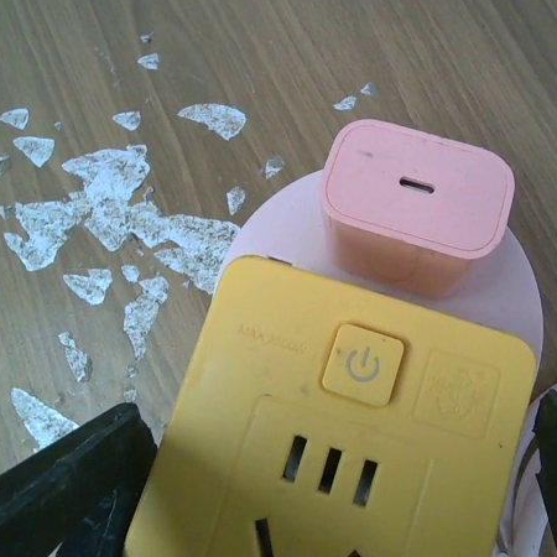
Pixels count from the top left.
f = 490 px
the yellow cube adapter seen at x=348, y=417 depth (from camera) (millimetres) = 82
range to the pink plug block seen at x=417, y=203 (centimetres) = 10.8
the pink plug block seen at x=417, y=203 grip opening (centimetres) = 4.1
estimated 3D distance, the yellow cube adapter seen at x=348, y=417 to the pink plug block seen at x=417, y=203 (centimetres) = 4.9
